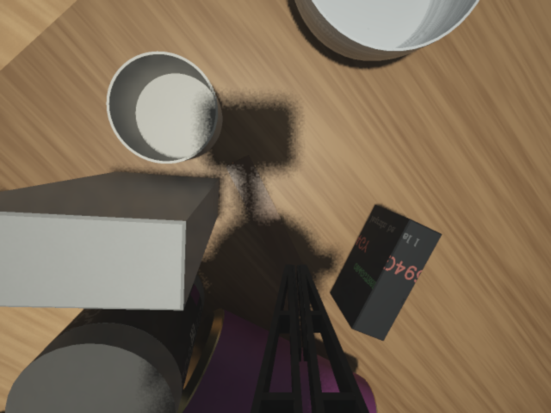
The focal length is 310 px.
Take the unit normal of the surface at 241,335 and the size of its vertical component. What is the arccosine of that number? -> 75°
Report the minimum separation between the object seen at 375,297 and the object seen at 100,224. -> 98 millimeters
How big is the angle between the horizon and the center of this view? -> 78°
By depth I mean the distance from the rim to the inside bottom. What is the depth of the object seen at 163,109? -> 38 millimeters
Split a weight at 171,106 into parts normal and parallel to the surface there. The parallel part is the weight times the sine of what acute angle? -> 0°
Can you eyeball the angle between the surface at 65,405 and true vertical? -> 33°
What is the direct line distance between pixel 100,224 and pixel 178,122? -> 129 millimeters
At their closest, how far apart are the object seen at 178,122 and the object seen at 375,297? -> 118 millimeters
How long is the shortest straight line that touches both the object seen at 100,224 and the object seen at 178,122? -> 10 millimeters
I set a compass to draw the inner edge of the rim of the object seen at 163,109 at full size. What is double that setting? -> 52 millimeters
